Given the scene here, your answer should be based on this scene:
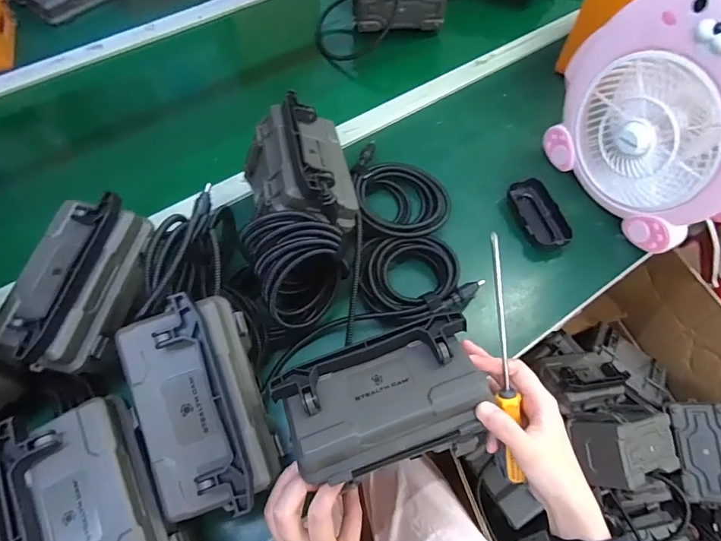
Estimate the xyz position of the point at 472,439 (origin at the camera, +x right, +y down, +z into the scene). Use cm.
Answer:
(9.7, 14.8, 37.7)

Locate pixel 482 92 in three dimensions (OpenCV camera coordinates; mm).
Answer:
(209, -304, 763)

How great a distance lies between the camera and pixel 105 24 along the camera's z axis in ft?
3.006

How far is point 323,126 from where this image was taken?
1.810ft

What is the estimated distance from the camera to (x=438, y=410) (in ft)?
1.144

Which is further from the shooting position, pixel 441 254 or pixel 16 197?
pixel 16 197

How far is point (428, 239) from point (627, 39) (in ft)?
1.038

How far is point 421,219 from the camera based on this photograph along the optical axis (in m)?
0.612

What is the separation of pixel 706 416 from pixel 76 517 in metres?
0.884

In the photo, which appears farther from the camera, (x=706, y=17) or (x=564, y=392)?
(x=564, y=392)

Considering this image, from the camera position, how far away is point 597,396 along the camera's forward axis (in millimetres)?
686

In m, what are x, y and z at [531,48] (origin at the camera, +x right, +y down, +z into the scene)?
(0.285, -0.369, 0.746)

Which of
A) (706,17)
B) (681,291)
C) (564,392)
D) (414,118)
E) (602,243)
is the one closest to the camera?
(706,17)

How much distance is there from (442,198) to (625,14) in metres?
0.285

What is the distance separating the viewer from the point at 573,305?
0.555m

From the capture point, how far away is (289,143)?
1.609 ft

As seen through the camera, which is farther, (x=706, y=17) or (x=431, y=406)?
(x=706, y=17)

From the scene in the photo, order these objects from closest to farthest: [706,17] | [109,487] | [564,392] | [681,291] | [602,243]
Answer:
1. [109,487]
2. [706,17]
3. [602,243]
4. [564,392]
5. [681,291]

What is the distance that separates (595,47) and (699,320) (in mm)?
563

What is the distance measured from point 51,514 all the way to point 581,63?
736 mm

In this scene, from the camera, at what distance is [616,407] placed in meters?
0.716

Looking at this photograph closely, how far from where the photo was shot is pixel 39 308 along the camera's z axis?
16.14 inches

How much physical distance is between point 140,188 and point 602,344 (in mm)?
950
